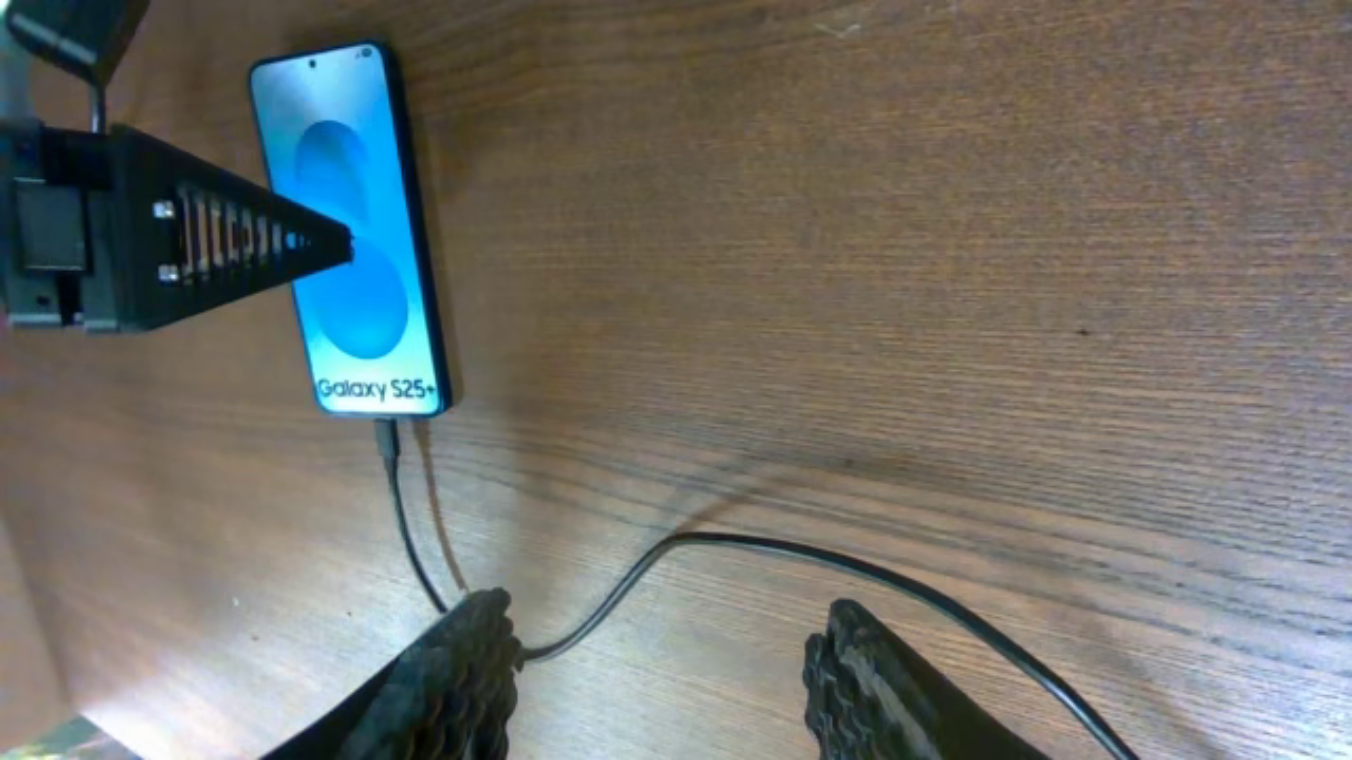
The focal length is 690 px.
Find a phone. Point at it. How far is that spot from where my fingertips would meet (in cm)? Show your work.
Where the fingertips would meet: pixel (668, 629), depth ≈ 9.5 cm
Phone: pixel (326, 93), depth ≈ 29.0 cm
Ahead = object depth - fingertip depth = 29.0 - 9.5 = 19.5 cm
Right of the fingertips ≈ -14.6 cm
Down from the fingertips ≈ -15.6 cm
Straight-line distance = √(ahead² + right² + down²) = √(19.5² + (-14.6)² + (-15.6)²) = 28.9 cm
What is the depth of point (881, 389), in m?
0.212
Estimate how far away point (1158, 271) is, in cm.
16.9
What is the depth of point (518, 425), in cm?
29.8
